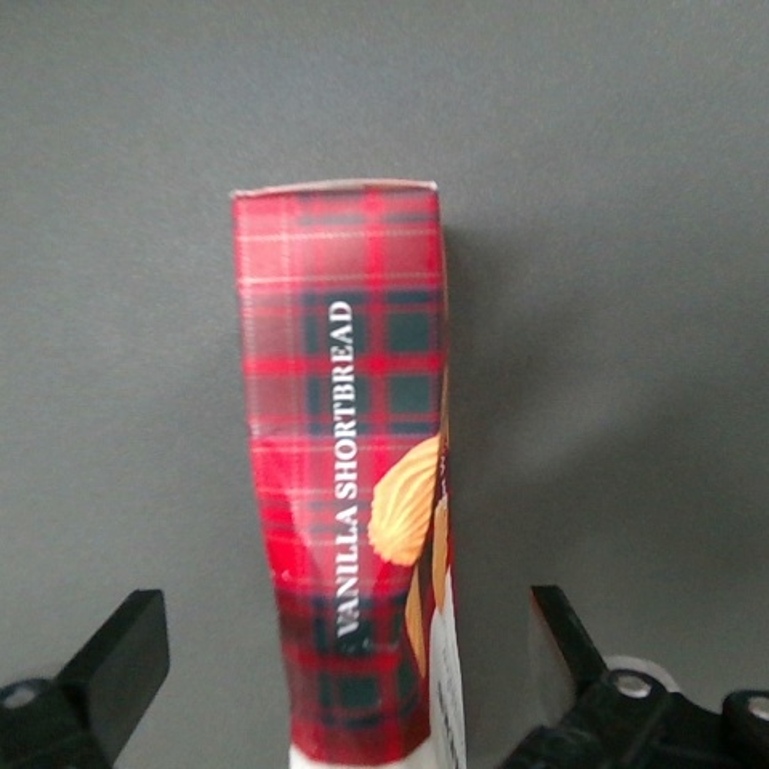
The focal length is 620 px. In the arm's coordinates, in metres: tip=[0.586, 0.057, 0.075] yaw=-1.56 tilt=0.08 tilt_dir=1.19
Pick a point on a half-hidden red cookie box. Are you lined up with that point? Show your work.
Half-hidden red cookie box: at (346, 465)
Where the gripper would land: (342, 591)
Gap right in the picture ≈ 0.007 m
Gap up in the picture ≈ 0.045 m
Picture right, in the arm's axes = (cos(yaw), sin(yaw)) = (cos(-1.56), sin(-1.56)) = (0.011, -1.000)
Picture up, in the arm's axes = (-sin(yaw), cos(yaw)) = (1.000, 0.011)
Move = gap right × picture right + gap up × picture up = 0.007 × (0.011, -1.000) + 0.045 × (1.000, 0.011) = (0.045, -0.007) m
Goal = tip + move = (0.586, 0.057) + (0.045, -0.007) = (0.631, 0.050) m
Length of the move = √(0.045² + (-0.007)²) = 0.046 m
Lined up (within 0.02 m)? 0.046 ≥ 0.02, so no
